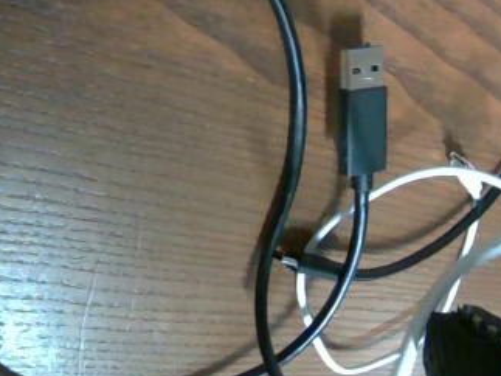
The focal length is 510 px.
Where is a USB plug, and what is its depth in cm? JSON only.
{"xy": [365, 109], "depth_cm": 16.3}
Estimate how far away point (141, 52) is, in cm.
13.5
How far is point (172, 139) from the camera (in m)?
0.15
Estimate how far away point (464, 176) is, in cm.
20.0
